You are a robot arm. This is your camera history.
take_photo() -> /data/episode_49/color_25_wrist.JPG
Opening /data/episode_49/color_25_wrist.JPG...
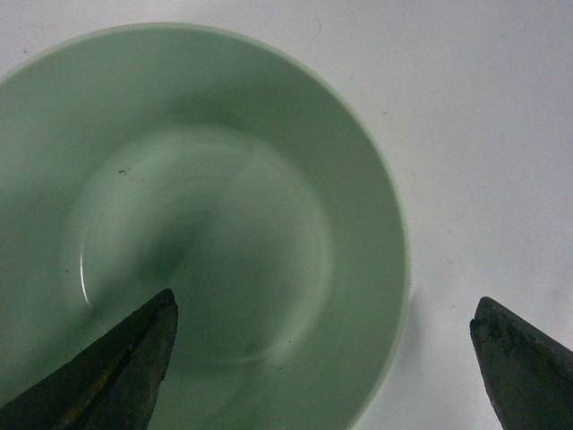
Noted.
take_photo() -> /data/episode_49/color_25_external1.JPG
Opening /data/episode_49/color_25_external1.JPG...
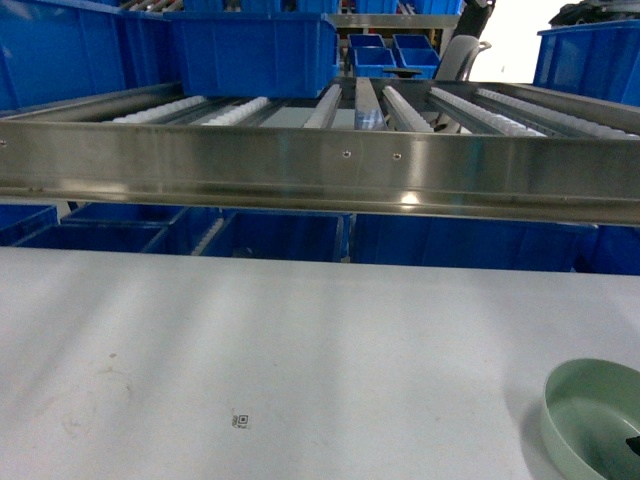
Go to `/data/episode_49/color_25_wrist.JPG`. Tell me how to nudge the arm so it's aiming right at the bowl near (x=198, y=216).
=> The offset is 1.7 inches left and 0.3 inches up.
